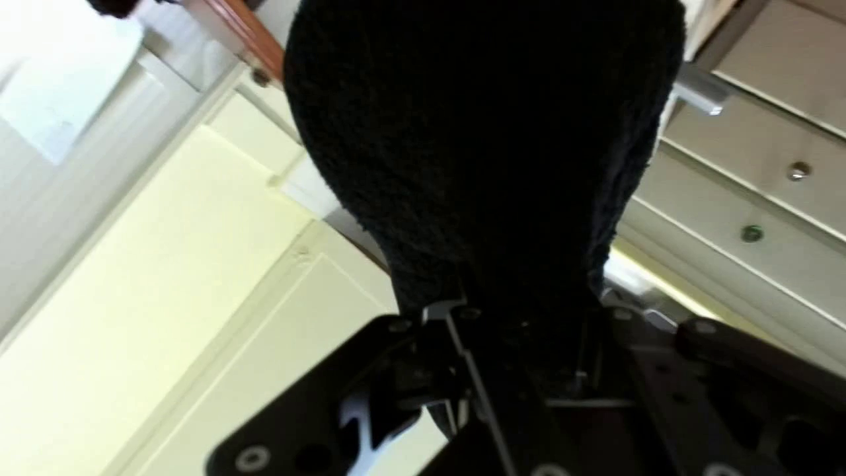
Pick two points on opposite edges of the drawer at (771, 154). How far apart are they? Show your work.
True size ≈ 13.6 cm
Endpoints: (753, 189), (790, 120)
Size in the image = √((790 − 753)² + (189 − 120)²) = 78 px
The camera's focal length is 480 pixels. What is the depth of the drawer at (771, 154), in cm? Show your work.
Depth = focal length × true size ÷ size in the image = 480 × 13.6 ÷ 78 = 83.7 cm
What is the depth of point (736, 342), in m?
0.113
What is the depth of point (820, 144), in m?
0.812
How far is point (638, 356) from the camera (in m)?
0.101
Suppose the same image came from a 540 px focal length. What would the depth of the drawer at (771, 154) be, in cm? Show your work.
Depth = focal length × true size ÷ size in the image = 540 × 13.6 ÷ 78 = 94.2 cm
